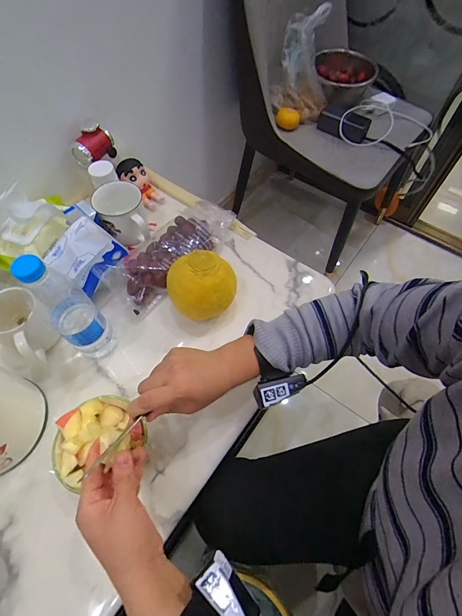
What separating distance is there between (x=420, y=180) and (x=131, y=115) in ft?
3.351

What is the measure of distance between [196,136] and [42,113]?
55.6 cm

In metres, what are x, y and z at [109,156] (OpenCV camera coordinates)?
(-0.247, -0.307, 0.653)

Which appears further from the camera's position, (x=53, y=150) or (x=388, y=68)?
(x=388, y=68)

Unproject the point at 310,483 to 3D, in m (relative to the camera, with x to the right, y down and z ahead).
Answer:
(0.126, 0.281, 0.513)

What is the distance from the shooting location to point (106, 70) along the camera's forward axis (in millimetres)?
971

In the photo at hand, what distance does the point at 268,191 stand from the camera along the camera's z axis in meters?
1.415

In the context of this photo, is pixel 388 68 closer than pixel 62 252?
No

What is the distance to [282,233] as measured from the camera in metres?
1.274

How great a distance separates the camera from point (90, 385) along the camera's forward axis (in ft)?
1.677

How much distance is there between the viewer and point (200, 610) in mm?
287

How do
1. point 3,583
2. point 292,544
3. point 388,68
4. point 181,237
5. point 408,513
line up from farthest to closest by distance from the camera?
point 388,68
point 181,237
point 292,544
point 3,583
point 408,513

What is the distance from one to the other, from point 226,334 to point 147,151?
87.4 cm

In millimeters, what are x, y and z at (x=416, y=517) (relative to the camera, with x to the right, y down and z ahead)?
(162, 183, 281)

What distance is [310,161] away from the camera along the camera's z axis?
2.696ft

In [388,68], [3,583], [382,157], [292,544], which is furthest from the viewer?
[388,68]

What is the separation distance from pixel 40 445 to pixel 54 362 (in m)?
0.127

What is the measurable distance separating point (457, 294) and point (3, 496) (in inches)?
23.62

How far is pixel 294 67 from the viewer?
0.747 metres

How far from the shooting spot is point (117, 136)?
3.701 ft

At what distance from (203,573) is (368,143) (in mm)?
902

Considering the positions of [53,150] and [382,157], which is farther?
[382,157]

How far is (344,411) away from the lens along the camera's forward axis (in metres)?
0.952
